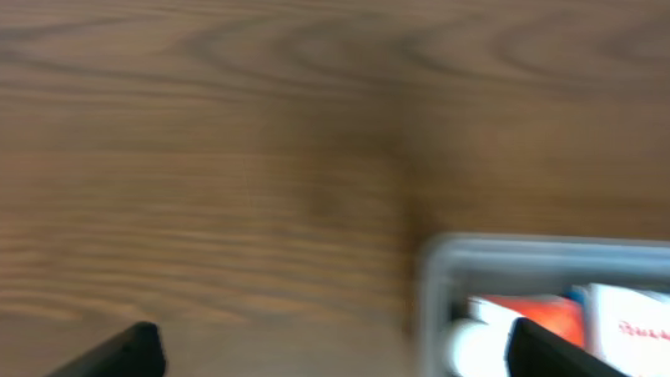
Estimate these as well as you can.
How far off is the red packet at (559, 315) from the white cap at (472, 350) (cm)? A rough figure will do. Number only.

7

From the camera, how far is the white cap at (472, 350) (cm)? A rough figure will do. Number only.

27

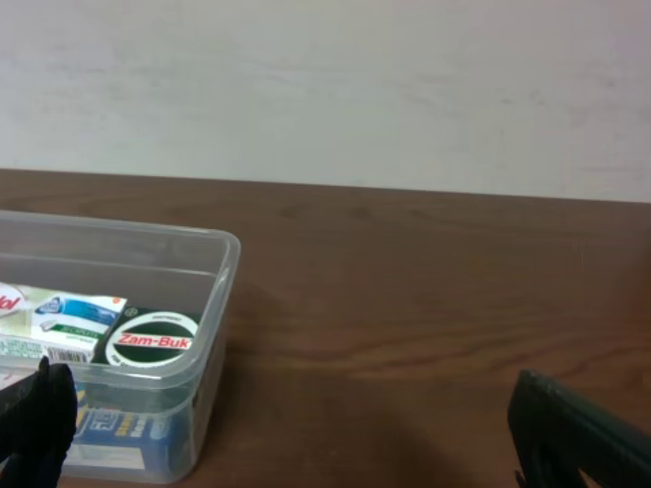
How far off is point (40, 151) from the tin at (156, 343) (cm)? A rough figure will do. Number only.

46

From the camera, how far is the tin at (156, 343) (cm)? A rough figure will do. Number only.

26

